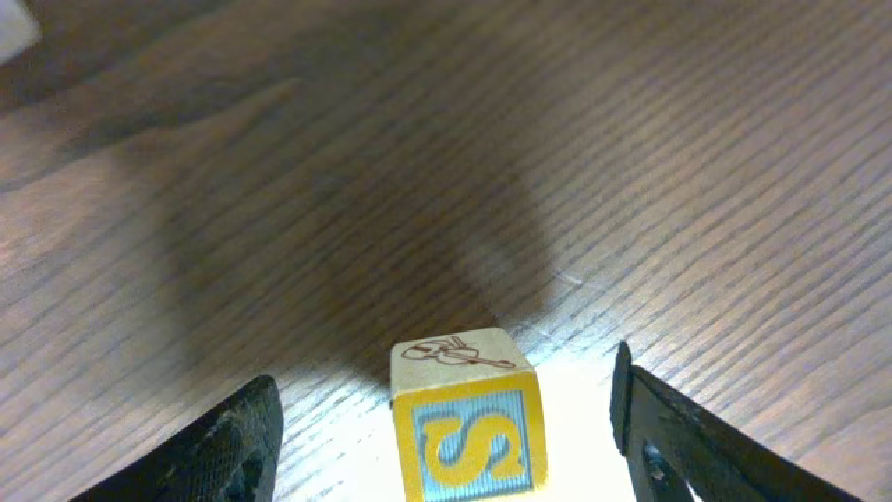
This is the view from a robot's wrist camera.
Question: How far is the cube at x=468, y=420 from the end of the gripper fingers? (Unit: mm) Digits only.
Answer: 12

